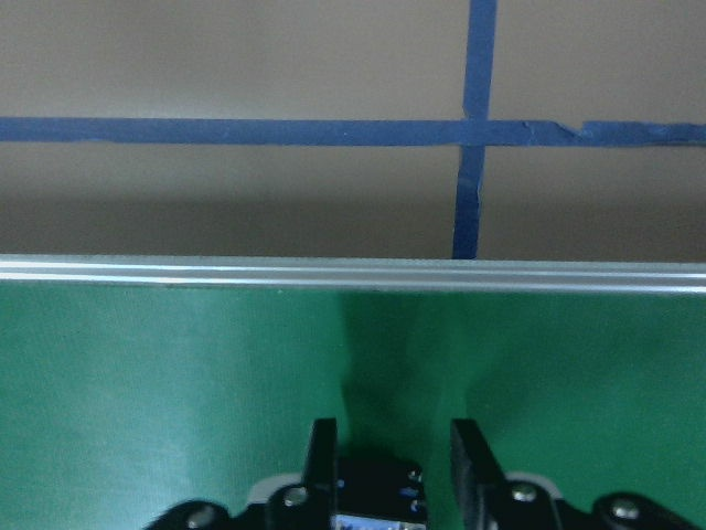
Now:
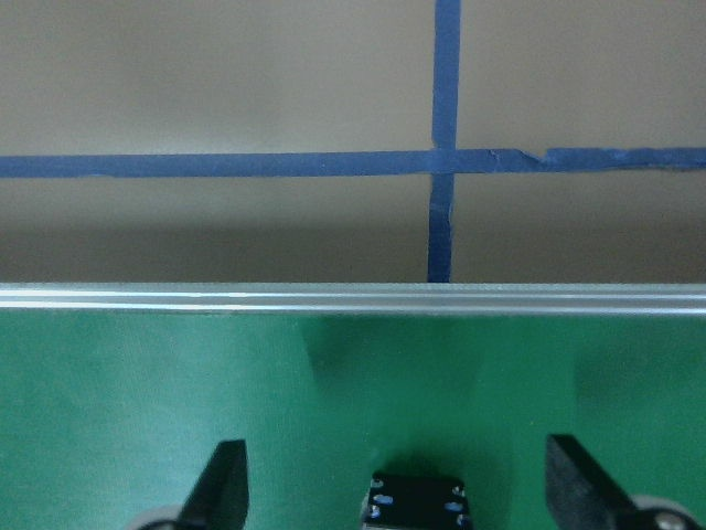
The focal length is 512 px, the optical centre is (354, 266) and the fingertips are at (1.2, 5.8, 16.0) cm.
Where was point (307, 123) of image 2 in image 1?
[329, 87]
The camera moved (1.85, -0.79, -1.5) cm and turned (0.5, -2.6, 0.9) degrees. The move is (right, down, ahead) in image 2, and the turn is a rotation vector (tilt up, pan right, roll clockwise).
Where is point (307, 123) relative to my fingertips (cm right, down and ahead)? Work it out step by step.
In image 1: (329, 87)
Lens distortion: small
Corrected for the turn = (329, 87) rotated by (-0.5, 2.6, -0.9) degrees = (350, 92)
Shift in x = 350 - 307 = 43 px
Pixels from centre = 350 - 354 = -4 px
Depth = (focal length · move right - pixels from centre · move ahead) / shift = (512 · 1.85 - (-4) · (-1.5)) / 43 = (947.2 - 6) / 43 = 941.2 / 43 = 21.9 cm
Right of the camera = (x - centre x) · depth / focal length = (307 - 354) · 21.9 / 512 = -2.0 cm
Down from the camera = (y - centre y) · depth / focal length = (123 - 266) · 21.9 / 512 = -6.1 cm
From the fingertips = (right, down, depth) - fingertips = (-2.0, -6.1, 21.9) - (1.2, 5.8, 16.0) = (-3.2, -11.9, 5.9) cm
Between the fingers? no
